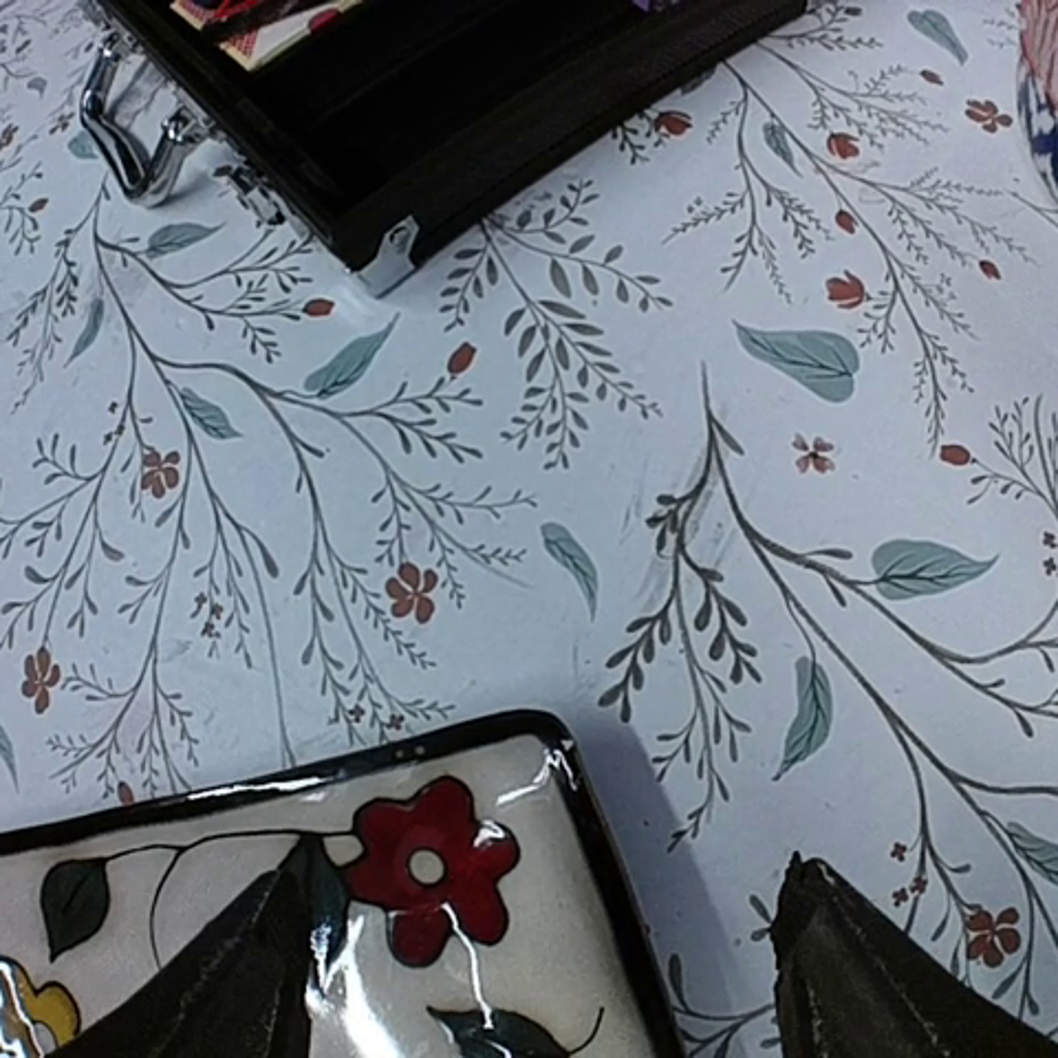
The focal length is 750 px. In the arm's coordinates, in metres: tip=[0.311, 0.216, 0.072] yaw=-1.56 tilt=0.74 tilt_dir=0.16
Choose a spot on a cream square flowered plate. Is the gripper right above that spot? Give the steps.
Cream square flowered plate: pixel (25, 904)
Going straight down, the gripper lands at: (577, 857)
Gap right in the picture ≈ -0.151 m
Gap up in the picture ≈ -0.028 m
Picture right, in the arm's axes = (cos(yaw), sin(yaw)) = (cos(-1.56), sin(-1.56)) = (0.011, -1.000)
Picture up, in the arm's axes = (-sin(yaw), cos(yaw)) = (1.000, 0.011)
Move = gap right · picture right + gap up · picture up = -0.151 · (0.011, -1.000) + (-0.028) · (1.000, 0.011) = (-0.030, 0.151) m
Target = tip + move = (0.311, 0.216) + (-0.030, 0.151) = (0.281, 0.367) m
Distance to move = √((-0.030)² + 0.151²) = 0.154 m
Lined up (within 0.02 m)? 0.154 ≥ 0.02, so no
